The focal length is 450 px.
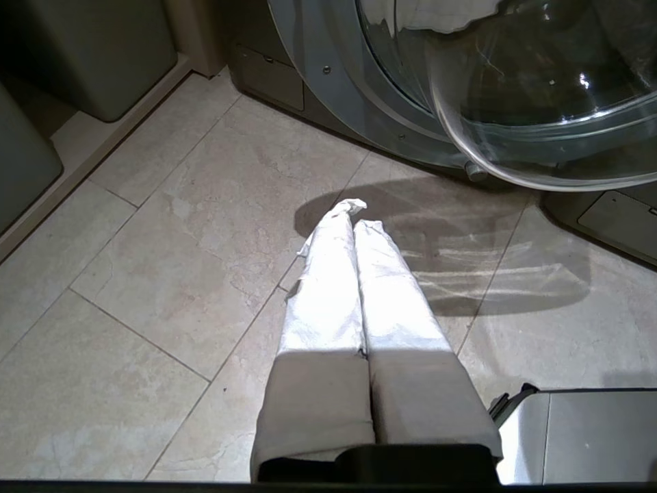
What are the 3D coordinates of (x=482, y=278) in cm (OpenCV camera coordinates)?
(27.9, 5.8, 82.2)

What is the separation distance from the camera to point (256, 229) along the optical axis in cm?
86.1

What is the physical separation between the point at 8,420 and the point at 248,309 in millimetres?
420

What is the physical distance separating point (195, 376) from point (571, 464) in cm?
54.0

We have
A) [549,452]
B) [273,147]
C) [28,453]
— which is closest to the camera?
[549,452]

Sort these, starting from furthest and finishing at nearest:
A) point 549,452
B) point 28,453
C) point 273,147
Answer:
1. point 273,147
2. point 28,453
3. point 549,452

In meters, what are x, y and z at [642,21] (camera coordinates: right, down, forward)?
(0.251, -0.180, 0.367)

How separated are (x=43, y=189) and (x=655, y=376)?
1134mm

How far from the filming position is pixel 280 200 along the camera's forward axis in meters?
0.89

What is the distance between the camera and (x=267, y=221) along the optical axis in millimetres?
869

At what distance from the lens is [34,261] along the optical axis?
2.683 ft

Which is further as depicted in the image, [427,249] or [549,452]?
[427,249]

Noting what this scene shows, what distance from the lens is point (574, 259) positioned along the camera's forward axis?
2.771 feet

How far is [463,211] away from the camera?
887 mm

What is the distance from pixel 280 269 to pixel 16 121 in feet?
1.66

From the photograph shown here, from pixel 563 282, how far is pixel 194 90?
0.88 metres

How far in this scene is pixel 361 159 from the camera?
37.03 inches

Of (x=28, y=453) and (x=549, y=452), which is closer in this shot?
(x=549, y=452)

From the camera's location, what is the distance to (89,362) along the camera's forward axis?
73.4 centimetres

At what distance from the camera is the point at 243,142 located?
3.145ft

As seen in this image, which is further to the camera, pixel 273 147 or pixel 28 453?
pixel 273 147

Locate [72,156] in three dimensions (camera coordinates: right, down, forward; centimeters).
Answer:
(-51.9, -18.3, 88.5)

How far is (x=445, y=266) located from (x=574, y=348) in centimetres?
25.1
